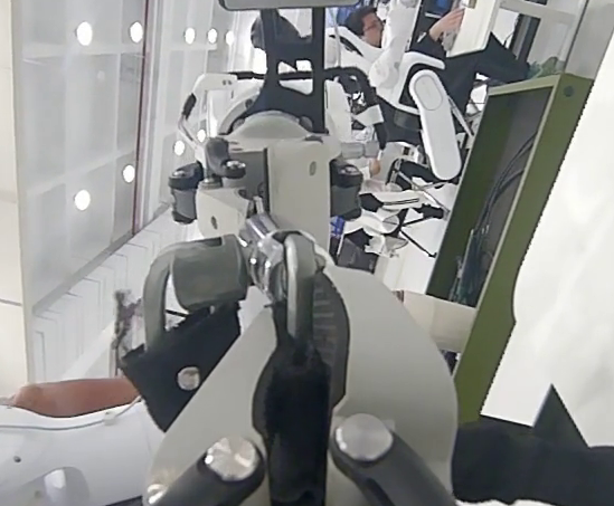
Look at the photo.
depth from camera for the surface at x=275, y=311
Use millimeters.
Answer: The camera is separated from the surface at x=275, y=311 by 121 mm.
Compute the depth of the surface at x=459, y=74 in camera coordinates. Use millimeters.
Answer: Seen from the camera, the surface at x=459, y=74 lies at a depth of 2796 mm.
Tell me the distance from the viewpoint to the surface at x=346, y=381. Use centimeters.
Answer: In camera coordinates, the surface at x=346, y=381 has a depth of 10 cm.
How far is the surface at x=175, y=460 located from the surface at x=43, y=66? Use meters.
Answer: Going straight from the surface at x=175, y=460 to the surface at x=43, y=66 covers 5.19 m.
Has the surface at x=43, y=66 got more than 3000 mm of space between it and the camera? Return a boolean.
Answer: true
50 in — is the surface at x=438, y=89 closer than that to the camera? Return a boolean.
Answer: false
